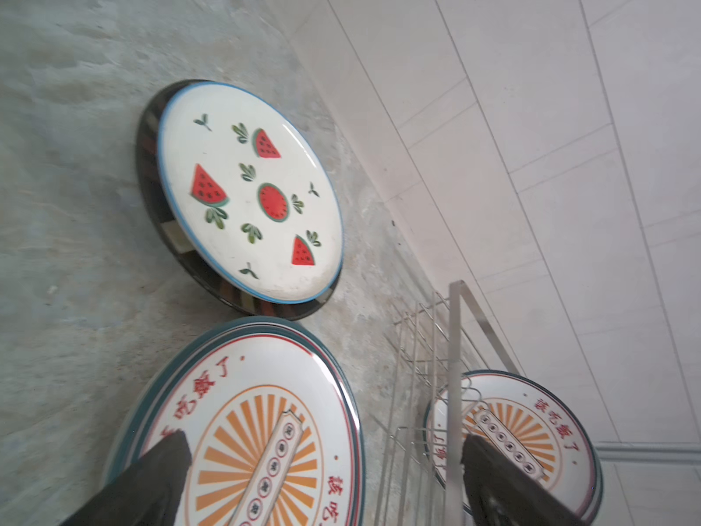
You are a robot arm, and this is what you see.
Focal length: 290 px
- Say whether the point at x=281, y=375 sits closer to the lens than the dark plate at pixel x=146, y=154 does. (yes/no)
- no
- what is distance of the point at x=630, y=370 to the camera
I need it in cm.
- approximately 65.8cm
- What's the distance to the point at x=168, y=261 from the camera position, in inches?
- approximately 8.3in
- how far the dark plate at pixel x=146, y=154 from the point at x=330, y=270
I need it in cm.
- approximately 18.8cm
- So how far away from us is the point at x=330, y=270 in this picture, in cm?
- approximately 32.0cm
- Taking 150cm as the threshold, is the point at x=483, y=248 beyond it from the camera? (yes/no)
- no
